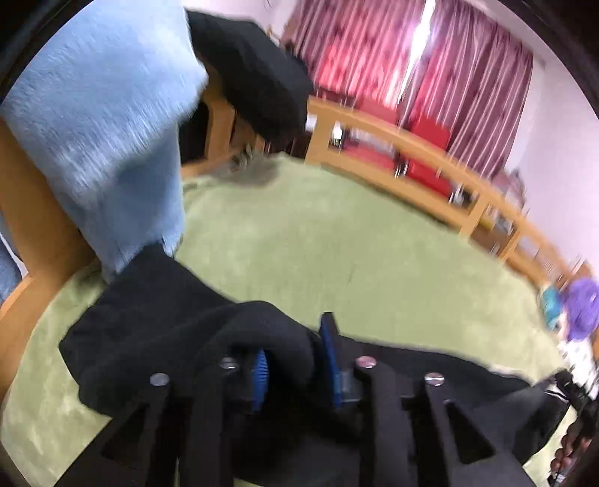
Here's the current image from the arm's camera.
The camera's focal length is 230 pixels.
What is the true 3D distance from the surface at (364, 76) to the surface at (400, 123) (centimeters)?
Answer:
53.0 centimeters
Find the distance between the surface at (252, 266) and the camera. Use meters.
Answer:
0.368 meters
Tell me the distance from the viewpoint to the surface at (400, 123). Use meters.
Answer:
1.567 meters
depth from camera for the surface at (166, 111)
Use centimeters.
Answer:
14.7 centimeters
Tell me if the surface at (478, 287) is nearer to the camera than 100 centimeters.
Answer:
yes
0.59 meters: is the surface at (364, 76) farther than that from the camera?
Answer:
yes
